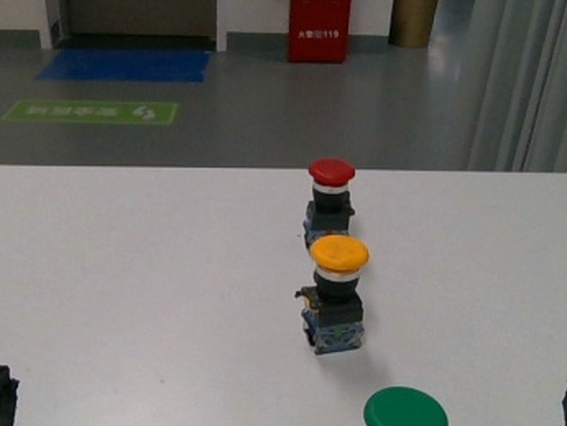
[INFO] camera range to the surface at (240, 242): 0.571 m
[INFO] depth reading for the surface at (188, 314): 0.479 m
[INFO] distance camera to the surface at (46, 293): 0.492 m
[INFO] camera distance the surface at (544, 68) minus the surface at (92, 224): 0.949 m
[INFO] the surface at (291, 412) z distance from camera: 0.401 m
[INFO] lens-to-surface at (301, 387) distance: 0.422 m
